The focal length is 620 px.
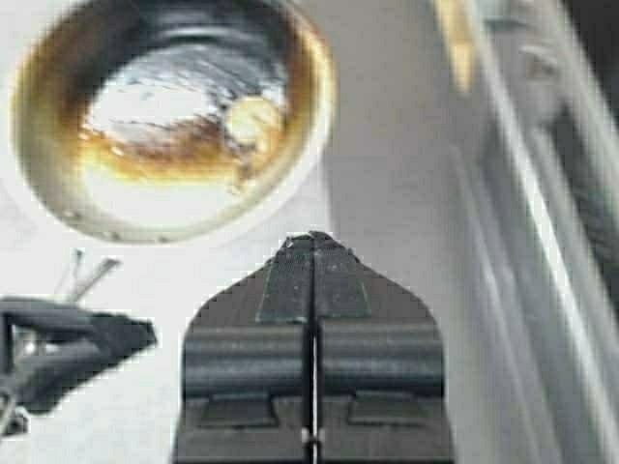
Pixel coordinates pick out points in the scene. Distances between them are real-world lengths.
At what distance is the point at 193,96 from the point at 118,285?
565 millimetres

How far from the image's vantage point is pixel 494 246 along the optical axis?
68.3 centimetres

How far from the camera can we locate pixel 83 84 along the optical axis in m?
0.39

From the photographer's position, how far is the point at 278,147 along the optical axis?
14.77 inches

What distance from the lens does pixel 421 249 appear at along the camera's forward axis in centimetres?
68.0

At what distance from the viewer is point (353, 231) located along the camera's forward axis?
0.71 meters

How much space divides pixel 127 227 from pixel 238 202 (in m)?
0.07

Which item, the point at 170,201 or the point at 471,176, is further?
the point at 471,176

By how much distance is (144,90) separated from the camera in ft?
1.27

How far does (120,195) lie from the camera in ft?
1.23

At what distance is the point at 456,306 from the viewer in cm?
65.1

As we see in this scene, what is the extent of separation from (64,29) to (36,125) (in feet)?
0.20

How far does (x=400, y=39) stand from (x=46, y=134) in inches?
34.99

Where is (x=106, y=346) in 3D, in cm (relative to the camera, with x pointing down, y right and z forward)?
(6.7, -11.9, 32.0)

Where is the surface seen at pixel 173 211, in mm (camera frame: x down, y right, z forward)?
(-3, -97, 370)

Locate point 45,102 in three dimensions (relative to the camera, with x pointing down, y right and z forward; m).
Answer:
(-0.070, -0.179, 0.382)

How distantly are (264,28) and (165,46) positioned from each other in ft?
0.21

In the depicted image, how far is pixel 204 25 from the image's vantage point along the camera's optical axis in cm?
38.2

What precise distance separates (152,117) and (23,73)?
0.08 metres

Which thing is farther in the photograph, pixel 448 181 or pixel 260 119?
pixel 448 181
